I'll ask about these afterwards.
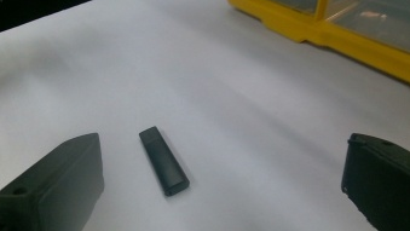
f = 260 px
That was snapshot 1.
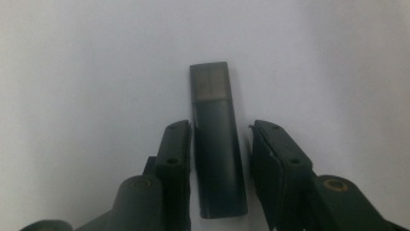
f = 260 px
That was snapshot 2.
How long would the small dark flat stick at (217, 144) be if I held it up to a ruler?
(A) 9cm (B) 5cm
(B) 5cm
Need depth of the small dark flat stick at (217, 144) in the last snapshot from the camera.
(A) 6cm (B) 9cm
(B) 9cm
